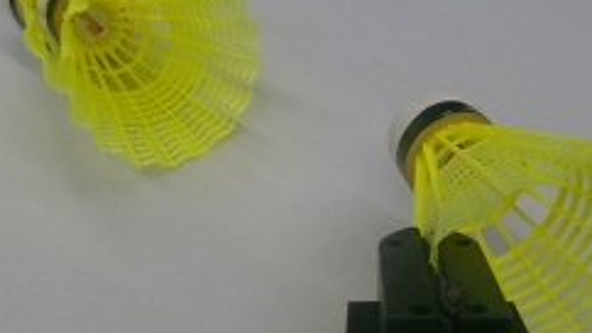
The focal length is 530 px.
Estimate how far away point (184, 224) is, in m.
0.166
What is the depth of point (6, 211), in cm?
16.2
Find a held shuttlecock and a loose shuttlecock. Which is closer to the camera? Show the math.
Held shuttlecock: pixel (558, 231), depth ≈ 15.5 cm
Loose shuttlecock: pixel (143, 47), depth ≈ 18.6 cm
Compare the depths: 15.5 < 18.6
Closer to the camera: held shuttlecock
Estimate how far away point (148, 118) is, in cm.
18.3
